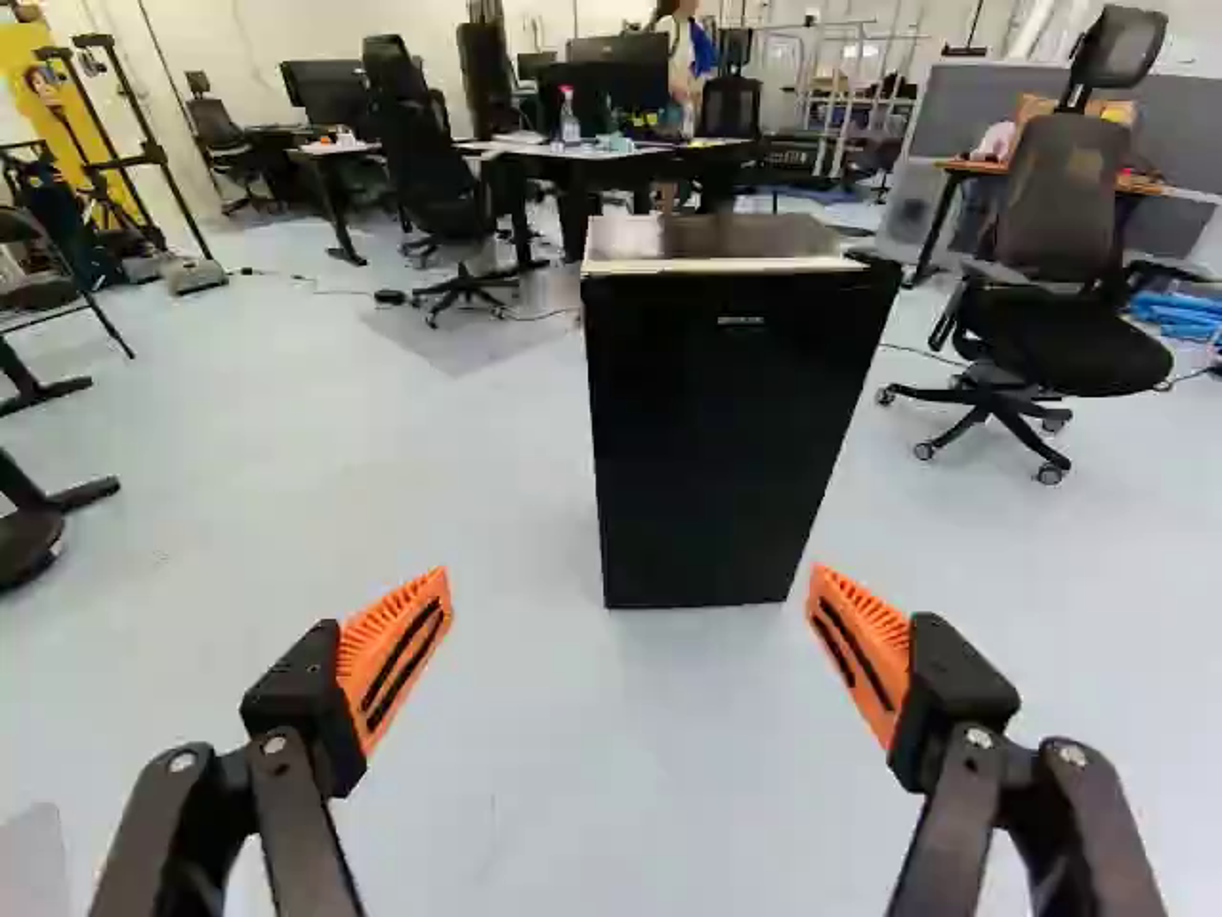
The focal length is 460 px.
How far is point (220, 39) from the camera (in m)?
4.125
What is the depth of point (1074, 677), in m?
0.983
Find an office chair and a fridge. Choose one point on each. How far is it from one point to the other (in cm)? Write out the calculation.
Office chair: at (1068, 211), depth ≈ 126.9 cm
Fridge: at (737, 421), depth ≈ 78.3 cm
Difference in the image plane ≈ 127.0 cm
Depth difference = 126.9 - 78.3 = 48.6 cm
Distance = √(difference in the image plane² + depth difference²) = √(127.0² + 48.6²) = 136.0 cm
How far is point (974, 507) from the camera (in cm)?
138.8
